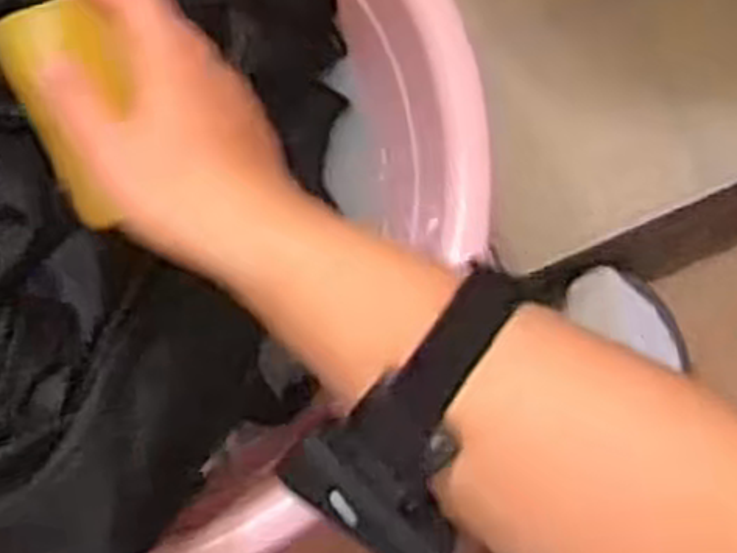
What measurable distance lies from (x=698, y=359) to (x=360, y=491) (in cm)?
46.9

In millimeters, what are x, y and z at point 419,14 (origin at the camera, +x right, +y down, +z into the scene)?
(25, -130, 593)

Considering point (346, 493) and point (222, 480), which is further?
point (222, 480)

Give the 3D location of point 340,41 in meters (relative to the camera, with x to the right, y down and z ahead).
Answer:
(-0.016, -0.134, 0.675)

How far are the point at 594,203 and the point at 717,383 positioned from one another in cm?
19.1

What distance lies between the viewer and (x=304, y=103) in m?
0.658

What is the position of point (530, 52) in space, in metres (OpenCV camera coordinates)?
(0.103, -0.145, 0.777)

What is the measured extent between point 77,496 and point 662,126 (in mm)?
462

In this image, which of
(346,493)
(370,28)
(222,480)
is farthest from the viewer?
(370,28)

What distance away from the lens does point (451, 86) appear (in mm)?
599

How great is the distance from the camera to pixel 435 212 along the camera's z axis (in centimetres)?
62.1

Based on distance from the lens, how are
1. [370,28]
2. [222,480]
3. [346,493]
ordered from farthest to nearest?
1. [370,28]
2. [222,480]
3. [346,493]

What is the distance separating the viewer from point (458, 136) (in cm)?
60.2

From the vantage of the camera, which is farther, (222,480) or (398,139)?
(398,139)

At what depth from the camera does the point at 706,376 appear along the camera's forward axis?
85.5 cm

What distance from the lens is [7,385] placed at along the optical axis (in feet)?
1.553

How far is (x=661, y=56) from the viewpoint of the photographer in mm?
788

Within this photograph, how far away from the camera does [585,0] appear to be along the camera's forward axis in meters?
0.796

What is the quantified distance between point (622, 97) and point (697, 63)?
57mm

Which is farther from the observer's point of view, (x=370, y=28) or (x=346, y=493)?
(x=370, y=28)

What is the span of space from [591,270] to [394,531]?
15.17 inches

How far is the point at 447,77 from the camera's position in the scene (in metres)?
0.598

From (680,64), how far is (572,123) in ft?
0.278
